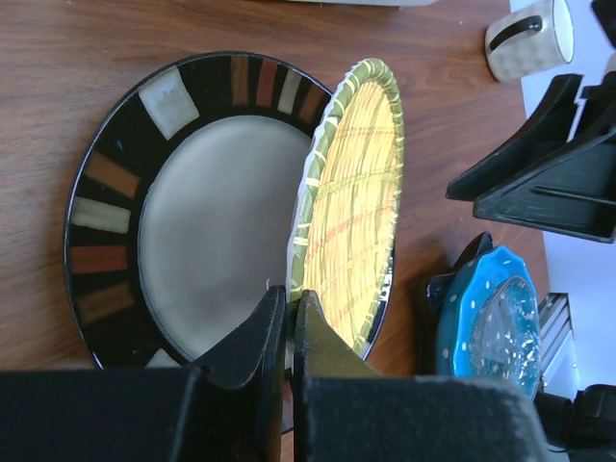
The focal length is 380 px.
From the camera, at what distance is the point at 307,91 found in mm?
243

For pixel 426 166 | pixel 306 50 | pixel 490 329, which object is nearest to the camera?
pixel 306 50

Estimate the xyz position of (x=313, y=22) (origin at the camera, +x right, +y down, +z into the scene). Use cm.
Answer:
(-0.1, -17.1, 30.0)

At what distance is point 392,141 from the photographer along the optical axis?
241 mm

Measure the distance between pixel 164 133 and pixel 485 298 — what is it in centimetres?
31.3

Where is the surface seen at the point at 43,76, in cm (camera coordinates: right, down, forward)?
(-13.0, -7.6, 17.8)

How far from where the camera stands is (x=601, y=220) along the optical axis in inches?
8.98

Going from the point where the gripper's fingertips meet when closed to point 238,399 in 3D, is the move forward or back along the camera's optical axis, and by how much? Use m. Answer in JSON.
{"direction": "back", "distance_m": 0.103}

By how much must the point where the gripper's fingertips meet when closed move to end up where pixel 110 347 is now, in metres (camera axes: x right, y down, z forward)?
(-0.080, 0.025, 0.012)

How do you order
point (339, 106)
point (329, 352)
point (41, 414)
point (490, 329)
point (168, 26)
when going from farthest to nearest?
point (490, 329), point (168, 26), point (339, 106), point (329, 352), point (41, 414)

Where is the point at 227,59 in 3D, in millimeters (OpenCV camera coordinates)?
(-47, -95, 201)

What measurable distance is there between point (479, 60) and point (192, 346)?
51.8 centimetres

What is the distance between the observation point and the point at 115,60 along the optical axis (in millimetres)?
200

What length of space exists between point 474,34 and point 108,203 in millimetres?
523

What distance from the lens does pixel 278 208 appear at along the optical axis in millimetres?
244

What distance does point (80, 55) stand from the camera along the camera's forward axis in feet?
0.62

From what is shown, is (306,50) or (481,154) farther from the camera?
(481,154)

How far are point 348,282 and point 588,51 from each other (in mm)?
621

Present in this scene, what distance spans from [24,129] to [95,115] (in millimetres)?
32

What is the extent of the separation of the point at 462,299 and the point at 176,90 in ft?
0.87

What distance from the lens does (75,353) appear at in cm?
18.3

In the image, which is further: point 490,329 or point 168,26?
point 490,329

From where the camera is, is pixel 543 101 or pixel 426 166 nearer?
pixel 543 101

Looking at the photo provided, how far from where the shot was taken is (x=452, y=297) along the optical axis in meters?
0.32

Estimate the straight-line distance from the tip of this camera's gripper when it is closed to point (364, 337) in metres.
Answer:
0.12

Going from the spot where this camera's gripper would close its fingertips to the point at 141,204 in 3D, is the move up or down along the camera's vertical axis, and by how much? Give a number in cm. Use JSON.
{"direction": "up", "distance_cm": 3.9}

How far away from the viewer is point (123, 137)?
0.550ft
